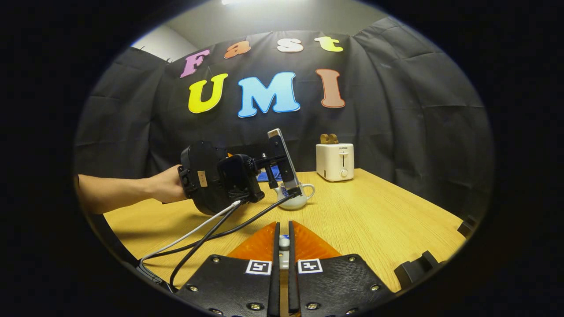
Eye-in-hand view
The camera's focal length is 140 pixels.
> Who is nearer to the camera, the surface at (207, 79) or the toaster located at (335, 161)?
The toaster located at (335, 161)
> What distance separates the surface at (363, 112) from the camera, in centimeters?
Approximately 68.6 centimeters
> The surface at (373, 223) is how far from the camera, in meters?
Approximately 0.225 meters
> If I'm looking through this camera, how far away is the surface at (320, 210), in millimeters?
Approximately 327 millimeters
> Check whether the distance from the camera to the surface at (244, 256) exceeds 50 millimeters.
Yes
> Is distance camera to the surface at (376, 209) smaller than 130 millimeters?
No
